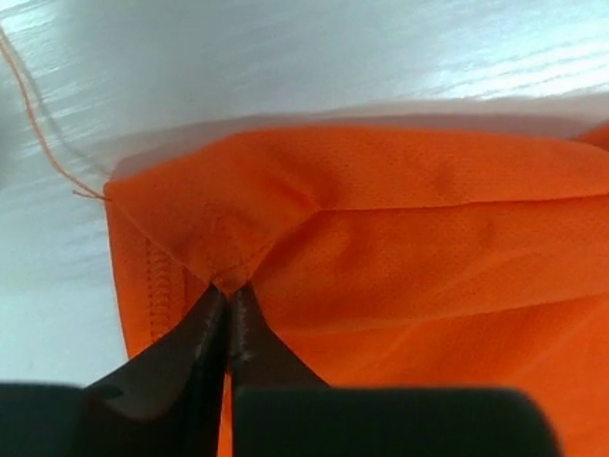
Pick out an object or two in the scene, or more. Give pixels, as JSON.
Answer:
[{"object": "loose orange thread", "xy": [0, 38]}]

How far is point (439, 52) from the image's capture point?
0.448 feet

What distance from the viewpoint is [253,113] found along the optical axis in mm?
134

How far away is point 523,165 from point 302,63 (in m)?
0.063

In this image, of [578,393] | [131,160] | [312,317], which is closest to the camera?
[131,160]

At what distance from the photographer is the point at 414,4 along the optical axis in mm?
129

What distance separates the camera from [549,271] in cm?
15.8

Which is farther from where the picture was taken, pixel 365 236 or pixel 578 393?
pixel 578 393

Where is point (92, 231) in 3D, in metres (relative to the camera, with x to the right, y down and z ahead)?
(-0.056, 0.001, 0.141)

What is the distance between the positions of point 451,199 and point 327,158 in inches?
1.38

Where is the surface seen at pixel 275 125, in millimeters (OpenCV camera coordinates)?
(-7, -26, 137)

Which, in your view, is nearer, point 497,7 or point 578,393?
point 497,7

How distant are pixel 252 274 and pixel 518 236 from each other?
7.2 cm

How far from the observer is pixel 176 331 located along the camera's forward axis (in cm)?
10.2

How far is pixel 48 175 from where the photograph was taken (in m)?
0.129

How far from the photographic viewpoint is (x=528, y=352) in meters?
0.186

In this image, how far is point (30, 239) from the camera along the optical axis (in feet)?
0.451

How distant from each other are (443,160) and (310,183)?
1.34 inches
